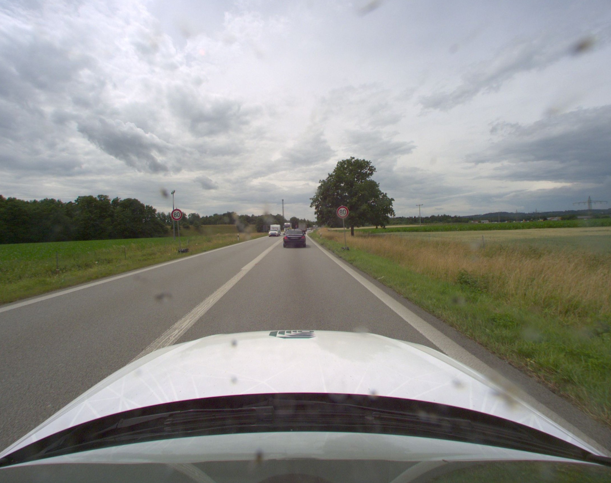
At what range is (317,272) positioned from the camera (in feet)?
30.6

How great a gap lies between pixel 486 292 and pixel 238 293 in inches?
245

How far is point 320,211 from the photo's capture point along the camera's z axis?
40364 millimetres

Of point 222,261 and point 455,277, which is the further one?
point 222,261

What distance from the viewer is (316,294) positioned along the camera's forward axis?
631 cm

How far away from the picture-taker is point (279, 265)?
1126 centimetres

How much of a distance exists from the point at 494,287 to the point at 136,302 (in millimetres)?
8518

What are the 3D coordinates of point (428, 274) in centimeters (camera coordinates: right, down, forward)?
(434, 112, 1015)

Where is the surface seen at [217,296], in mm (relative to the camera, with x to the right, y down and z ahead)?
(-2002, 1219, 6101)

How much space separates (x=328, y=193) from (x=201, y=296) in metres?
34.3

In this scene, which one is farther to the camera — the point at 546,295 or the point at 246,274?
the point at 246,274

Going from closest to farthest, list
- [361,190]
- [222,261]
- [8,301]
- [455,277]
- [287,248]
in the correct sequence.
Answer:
[8,301] → [455,277] → [222,261] → [287,248] → [361,190]

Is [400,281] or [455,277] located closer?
[400,281]

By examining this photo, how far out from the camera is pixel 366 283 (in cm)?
756

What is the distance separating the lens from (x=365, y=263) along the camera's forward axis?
1096 cm

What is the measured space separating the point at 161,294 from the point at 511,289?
812 cm

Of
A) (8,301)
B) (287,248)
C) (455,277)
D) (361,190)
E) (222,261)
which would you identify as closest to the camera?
(8,301)

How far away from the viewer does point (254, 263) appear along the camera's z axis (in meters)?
12.1

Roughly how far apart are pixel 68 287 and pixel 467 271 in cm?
1156

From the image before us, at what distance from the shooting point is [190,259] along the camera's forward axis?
13.9 metres

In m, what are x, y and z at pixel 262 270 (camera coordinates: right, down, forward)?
(-1.60, 1.03, 10.07)

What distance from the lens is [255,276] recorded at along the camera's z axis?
881 centimetres

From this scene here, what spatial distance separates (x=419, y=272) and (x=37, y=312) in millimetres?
10966
